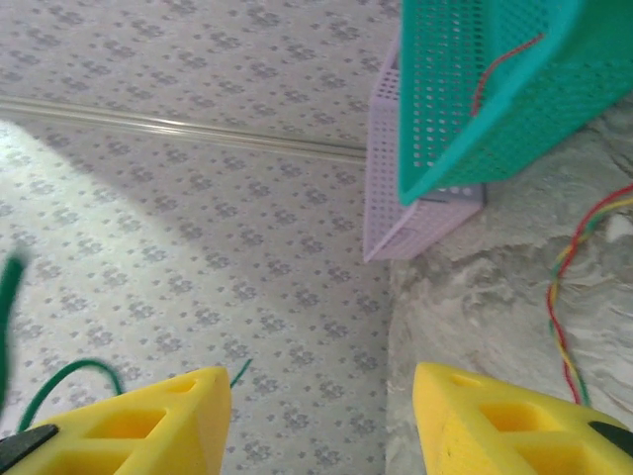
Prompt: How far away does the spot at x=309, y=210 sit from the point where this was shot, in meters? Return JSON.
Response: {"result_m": 0.865}

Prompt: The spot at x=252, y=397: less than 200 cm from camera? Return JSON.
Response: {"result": true}

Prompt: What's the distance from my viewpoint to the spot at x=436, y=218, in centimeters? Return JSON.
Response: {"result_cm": 45.6}

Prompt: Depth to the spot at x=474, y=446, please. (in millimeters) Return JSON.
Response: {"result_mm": 60}

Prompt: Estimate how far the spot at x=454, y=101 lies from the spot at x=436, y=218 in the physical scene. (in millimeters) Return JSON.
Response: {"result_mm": 132}

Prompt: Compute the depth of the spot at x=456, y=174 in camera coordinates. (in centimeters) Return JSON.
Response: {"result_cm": 34.1}

